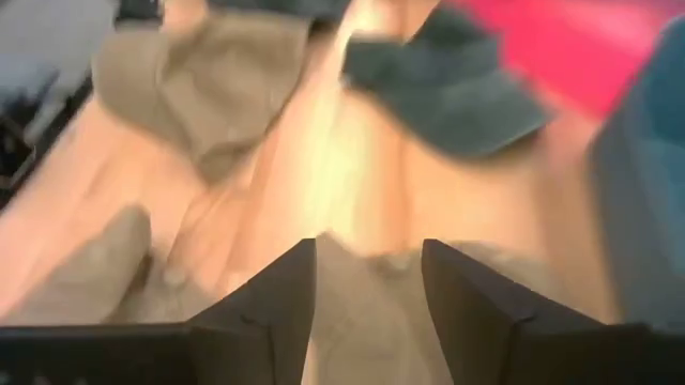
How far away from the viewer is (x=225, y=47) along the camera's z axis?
0.35m

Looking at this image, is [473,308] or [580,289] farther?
[580,289]

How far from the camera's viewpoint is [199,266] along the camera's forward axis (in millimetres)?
264

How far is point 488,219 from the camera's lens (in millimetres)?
294

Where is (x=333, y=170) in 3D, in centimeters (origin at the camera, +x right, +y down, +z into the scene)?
(-0.6, -2.2, 31.9)

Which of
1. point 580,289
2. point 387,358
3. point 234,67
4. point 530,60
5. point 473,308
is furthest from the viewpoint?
point 530,60

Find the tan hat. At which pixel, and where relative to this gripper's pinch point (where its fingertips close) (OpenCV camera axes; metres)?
(364,310), offset (0.006, 0.059, 0.123)

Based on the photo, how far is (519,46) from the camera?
15.38 inches

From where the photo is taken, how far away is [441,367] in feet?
0.74

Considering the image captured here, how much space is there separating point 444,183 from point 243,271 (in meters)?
0.19

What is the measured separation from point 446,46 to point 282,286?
345 millimetres

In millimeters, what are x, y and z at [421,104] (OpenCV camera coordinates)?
(79, -88, 337)

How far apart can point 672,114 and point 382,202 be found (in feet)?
0.91

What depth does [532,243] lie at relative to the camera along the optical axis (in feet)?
0.93

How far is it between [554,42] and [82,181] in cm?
48.0

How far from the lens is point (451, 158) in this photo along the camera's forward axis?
0.33m

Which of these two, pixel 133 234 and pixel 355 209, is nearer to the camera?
pixel 133 234

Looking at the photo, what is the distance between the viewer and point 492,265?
0.877 feet
